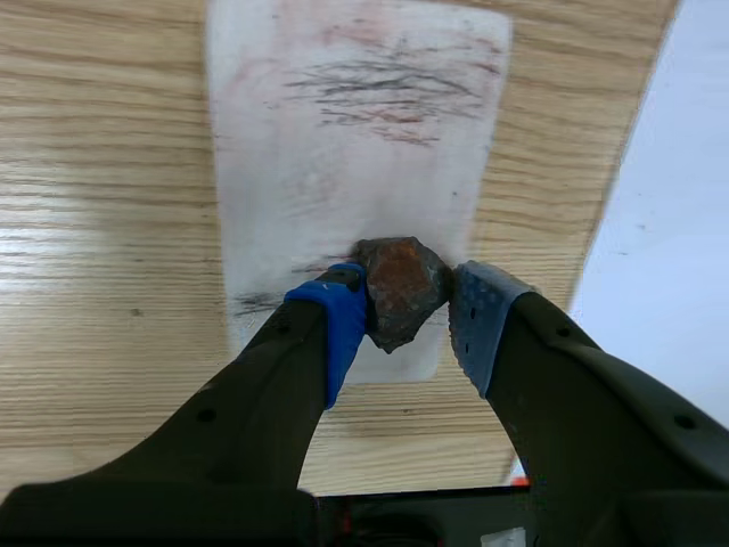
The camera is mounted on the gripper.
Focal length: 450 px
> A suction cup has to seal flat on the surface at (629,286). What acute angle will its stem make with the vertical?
0°
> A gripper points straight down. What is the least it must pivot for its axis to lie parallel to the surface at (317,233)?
86°
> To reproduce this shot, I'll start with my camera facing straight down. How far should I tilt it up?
31°
